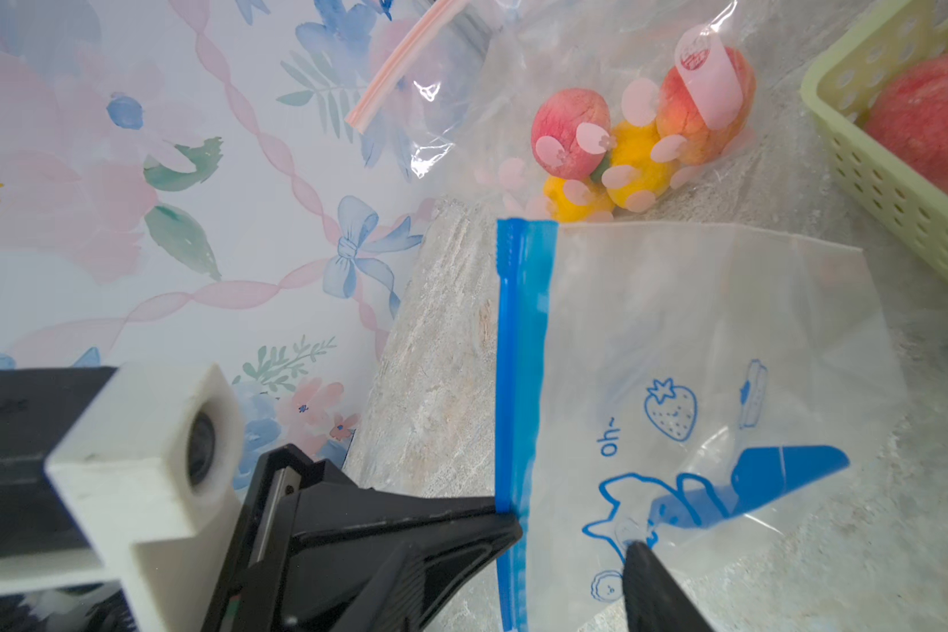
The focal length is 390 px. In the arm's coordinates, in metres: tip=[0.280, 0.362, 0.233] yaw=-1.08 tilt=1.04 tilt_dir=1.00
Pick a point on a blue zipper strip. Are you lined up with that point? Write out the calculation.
Blue zipper strip: at (524, 239)
Spot straight below the gripper: (739, 533)
Gap right in the image ≈ 0.012 m (measured in the arm's xy plane; from this camera angle, the point appears left of the landing spot)
Gap up in the image ≈ 0.075 m
Image right, in the arm's axes = (cos(yaw), sin(yaw)) = (cos(-1.08), sin(-1.08)) = (0.471, -0.882)
Image up, in the arm's axes = (-sin(yaw), cos(yaw)) = (0.882, 0.471)
Move = gap right · image right + gap up · image up = 0.012 · (0.471, -0.882) + 0.075 · (0.882, 0.471) = (0.072, 0.025) m
Goal = tip + move = (0.280, 0.362) + (0.072, 0.025) = (0.352, 0.387) m
Length of the move = √(0.072² + 0.025²) = 0.076 m
Lined up (within 0.02 m)? 0.076 ≥ 0.02, so no
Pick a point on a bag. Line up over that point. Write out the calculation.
Bag: at (555, 141)
Spot straight below the gripper: (739, 533)
Gap right in the image ≈ -0.051 m
Gap up in the image ≈ 0.246 m
Image right, in the arm's axes = (cos(yaw), sin(yaw)) = (cos(-1.08), sin(-1.08)) = (0.471, -0.882)
Image up, in the arm's axes = (-sin(yaw), cos(yaw)) = (0.882, 0.471)
Move = gap right · image right + gap up · image up = -0.051 · (0.471, -0.882) + 0.246 · (0.882, 0.471) = (0.193, 0.161) m
Goal = tip + move = (0.280, 0.362) + (0.193, 0.161) = (0.473, 0.523) m
Length of the move = √(0.193² + 0.161²) = 0.251 m
Lined up before the move (within 0.02 m)? 0.251 ≥ 0.02, so no
